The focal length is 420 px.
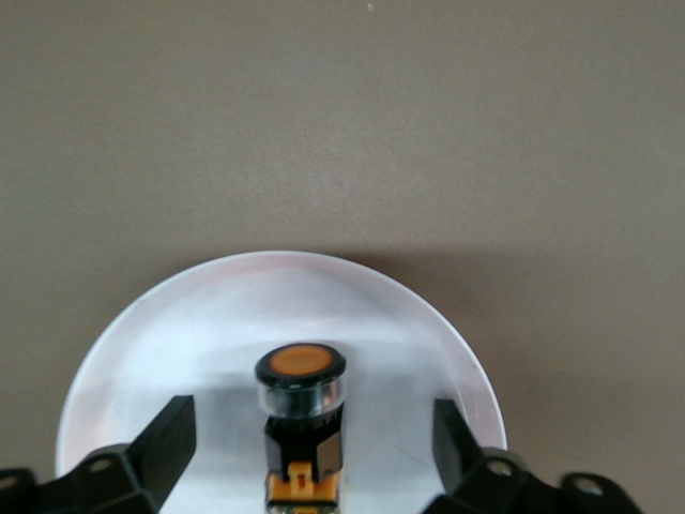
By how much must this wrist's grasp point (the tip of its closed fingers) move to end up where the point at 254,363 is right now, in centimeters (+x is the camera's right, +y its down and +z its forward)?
(-2.9, -1.4, 1.8)

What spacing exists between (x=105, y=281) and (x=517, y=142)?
0.191m

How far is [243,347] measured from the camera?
18.1cm

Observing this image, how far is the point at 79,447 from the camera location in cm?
17.6

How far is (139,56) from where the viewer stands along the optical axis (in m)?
0.175

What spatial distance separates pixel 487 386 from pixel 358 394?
5.5cm

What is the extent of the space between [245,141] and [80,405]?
131mm

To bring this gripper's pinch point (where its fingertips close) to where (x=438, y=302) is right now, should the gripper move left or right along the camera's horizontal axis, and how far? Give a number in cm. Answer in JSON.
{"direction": "right", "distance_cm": 5.2}

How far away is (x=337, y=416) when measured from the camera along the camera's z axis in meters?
0.159

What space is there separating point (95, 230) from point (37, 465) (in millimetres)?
114

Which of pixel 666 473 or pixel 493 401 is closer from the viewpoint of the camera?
pixel 493 401

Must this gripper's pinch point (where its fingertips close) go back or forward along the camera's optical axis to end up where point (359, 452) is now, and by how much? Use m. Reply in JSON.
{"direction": "forward", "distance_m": 0.023}

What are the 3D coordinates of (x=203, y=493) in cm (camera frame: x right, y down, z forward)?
(-6.4, 10.7, 18.7)

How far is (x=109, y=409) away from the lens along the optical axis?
0.587 feet

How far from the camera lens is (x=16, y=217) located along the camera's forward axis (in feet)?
0.595

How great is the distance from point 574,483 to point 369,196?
4.84 inches

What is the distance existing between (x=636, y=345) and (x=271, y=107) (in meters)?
0.193

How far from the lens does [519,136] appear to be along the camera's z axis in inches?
6.96

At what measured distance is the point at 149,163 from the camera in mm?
179

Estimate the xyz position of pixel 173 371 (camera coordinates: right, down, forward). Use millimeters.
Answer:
(-75, 49, 181)

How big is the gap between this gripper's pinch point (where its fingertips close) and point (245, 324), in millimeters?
47

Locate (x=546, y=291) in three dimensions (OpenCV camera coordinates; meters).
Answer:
(0.089, 0.015, 0.183)

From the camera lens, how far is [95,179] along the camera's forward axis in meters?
0.180
